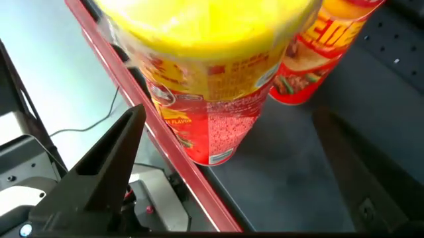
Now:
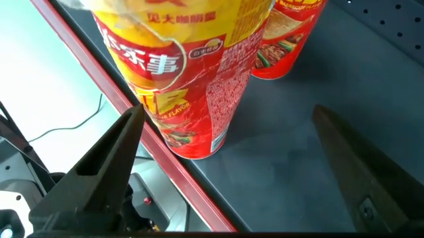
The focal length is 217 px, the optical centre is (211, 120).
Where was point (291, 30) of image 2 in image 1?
[319, 65]
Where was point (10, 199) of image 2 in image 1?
[34, 196]
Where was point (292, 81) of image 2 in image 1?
[311, 108]
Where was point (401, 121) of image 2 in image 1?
[413, 155]
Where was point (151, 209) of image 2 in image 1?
[152, 220]
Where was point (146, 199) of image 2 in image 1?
[148, 207]
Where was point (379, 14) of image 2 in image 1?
[395, 53]
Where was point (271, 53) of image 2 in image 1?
[297, 82]
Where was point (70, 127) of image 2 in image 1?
[80, 129]
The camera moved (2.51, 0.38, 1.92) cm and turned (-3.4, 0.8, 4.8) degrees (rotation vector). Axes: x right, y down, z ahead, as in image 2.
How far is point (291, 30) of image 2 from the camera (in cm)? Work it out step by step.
Same point in image 1: (319, 65)
Lens distortion: small
Corrected for the turn = (319, 65) rotated by (3.4, -0.8, -4.8) degrees = (312, 43)
Shift in x = 312 − 291 = 21 px
Pixels from centre = 312 − 211 = 101 px
Depth = (focal length × move right − pixels from centre × move ahead) / shift = (217 × 2.51 − 101 × 1.92) / 21 = (544.67 − 193.92) / 21 = 350.75 / 21 = 16.7 cm
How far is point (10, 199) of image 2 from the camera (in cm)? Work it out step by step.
Same point in image 1: (34, 196)
Lens distortion: small
Corrected for the turn = (34, 196) rotated by (3.4, -0.8, -4.8) degrees = (39, 197)
Shift in x = 39 − 10 = 29 px
Pixels from centre = 39 − 211 = -172 px
Depth = (focal length × move right − pixels from centre × move ahead) / shift = (217 × 2.51 − (-172) × 1.92) / 29 = (544.67 − (-330.24)) / 29 = 874.91 / 29 = 30.2 cm
